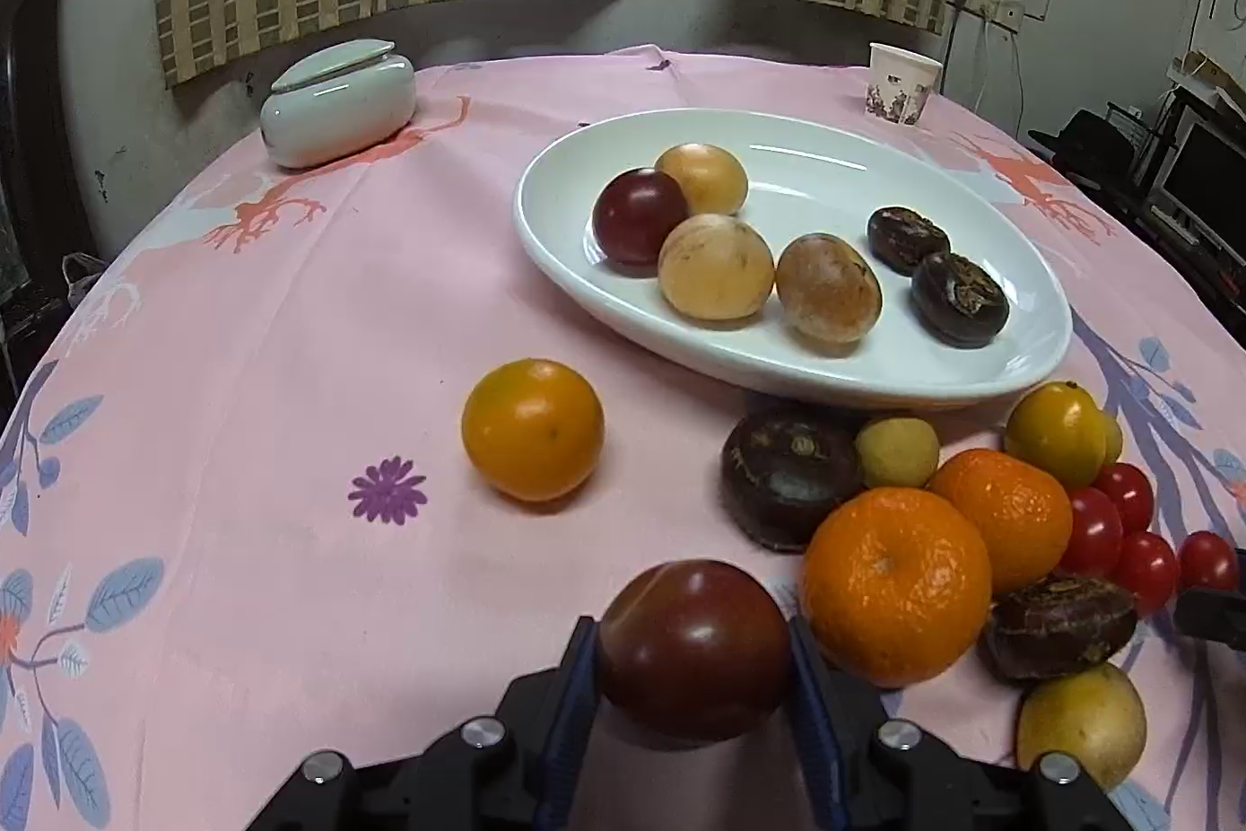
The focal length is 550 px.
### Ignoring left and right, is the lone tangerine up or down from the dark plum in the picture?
up

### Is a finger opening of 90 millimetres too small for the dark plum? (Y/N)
N

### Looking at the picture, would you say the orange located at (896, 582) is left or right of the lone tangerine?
right

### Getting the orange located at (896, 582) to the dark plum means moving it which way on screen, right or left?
left

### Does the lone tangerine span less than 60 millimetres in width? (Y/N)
Y

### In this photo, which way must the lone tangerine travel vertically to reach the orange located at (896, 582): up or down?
down

